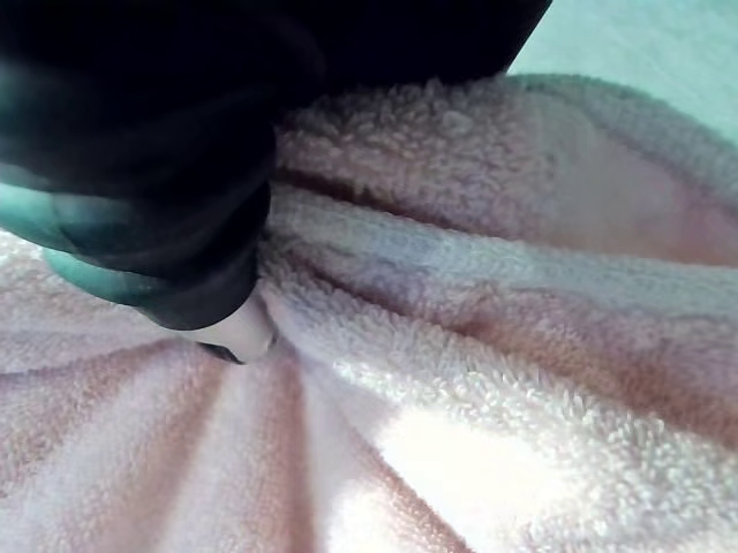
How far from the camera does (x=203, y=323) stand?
0.078 metres

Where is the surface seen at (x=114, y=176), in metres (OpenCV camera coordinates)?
(-0.034, -0.016, 0.049)

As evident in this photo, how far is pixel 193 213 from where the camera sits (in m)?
0.062

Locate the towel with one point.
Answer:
(484, 345)

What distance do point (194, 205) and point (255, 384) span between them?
2.23 inches

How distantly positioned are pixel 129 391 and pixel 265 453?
0.133ft

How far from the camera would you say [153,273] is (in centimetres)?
6.6

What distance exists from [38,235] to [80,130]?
0.040 meters

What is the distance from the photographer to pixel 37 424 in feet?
0.304

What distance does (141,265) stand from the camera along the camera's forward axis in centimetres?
6.4

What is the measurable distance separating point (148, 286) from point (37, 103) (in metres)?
0.035

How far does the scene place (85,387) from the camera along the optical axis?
9.5cm

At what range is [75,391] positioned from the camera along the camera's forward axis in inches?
3.79

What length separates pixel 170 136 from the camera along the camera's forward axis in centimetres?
4.9

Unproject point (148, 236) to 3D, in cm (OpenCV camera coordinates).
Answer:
(-3.6, -0.9, 5.9)
